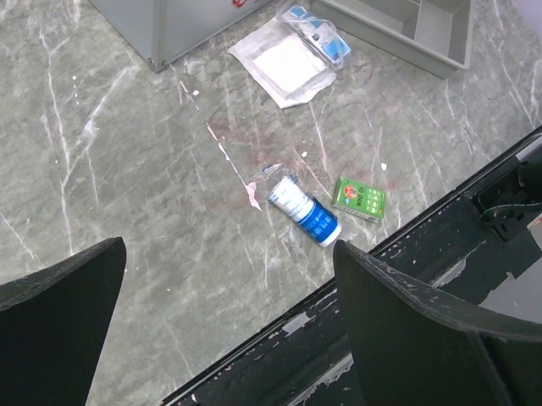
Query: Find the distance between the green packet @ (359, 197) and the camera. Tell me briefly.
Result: Estimated at 41.7 cm.
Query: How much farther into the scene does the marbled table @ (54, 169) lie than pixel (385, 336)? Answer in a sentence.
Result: It's 23.8 cm deeper.
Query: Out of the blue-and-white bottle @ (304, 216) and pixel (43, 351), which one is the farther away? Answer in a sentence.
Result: The blue-and-white bottle @ (304, 216) is more distant.
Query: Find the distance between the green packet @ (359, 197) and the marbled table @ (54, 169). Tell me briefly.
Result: About 31.8 cm apart.
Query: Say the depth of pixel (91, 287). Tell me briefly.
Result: Somewhere near 11.3 cm.
